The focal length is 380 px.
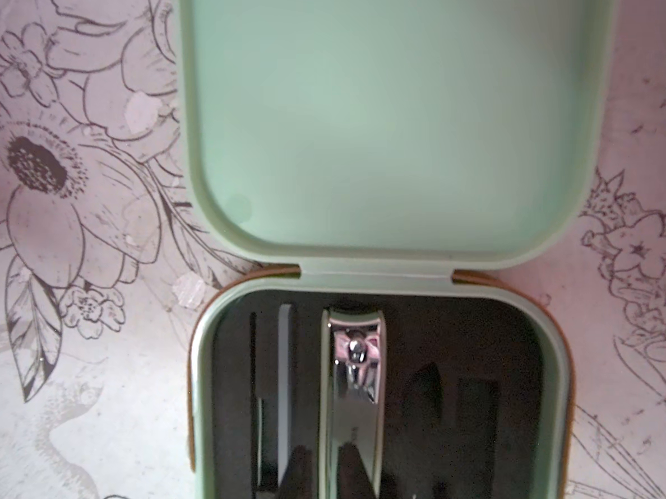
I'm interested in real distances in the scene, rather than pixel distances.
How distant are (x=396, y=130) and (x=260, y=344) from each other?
0.234 feet

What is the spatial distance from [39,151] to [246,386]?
0.10 metres

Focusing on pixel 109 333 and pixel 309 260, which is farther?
pixel 109 333

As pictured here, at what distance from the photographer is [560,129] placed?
0.352 ft

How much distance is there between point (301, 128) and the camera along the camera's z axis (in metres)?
0.11

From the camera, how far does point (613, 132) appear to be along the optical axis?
4.49 inches

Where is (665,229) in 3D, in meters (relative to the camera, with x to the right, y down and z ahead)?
(0.100, -0.006, 0.117)

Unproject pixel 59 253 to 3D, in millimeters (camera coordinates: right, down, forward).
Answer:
(-98, 2, 133)

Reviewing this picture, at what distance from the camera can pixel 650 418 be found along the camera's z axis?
0.404 feet

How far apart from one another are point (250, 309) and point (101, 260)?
0.201 ft

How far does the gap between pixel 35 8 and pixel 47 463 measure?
0.503 feet

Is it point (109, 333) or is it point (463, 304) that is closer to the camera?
point (463, 304)

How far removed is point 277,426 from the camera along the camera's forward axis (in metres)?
0.12

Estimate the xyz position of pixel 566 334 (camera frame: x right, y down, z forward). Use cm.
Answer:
(7.5, 2.5, 12.3)

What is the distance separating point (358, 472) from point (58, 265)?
0.12 meters

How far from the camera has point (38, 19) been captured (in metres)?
0.12

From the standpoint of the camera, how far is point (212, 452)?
11.7cm

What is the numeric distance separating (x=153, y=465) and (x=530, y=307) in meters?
0.14

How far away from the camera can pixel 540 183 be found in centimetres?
10.8

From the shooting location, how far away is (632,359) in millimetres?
122
